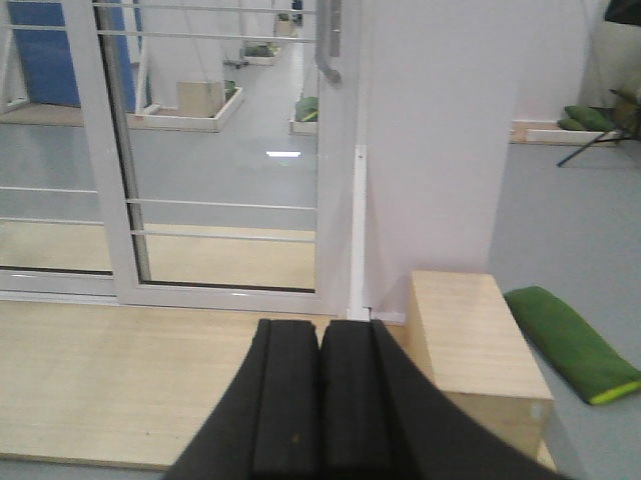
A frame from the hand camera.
**Does the camera see the spot at <83, 261> at a greater distance than the spot at <415, 98>?**
yes

**Distance of the spot at <415, 98> relative to the spot at <27, 314>, in feet?**
Around 4.4 feet.

**what is distance of the spot at <78, 309> to the camera
[feet]**
5.2 feet from the camera.

**Find the depth of the spot at <27, 314>. [feet]**
Somewhere near 5.1 feet.

**What depth would a depth sensor at the camera report for the spot at <254, 356>, in feet?**
Roughly 0.3 feet.

**How far would I have to move to get from the spot at <83, 261> to the spot at <314, 295> in a straight line, in feet?**
My estimate is 2.5 feet.

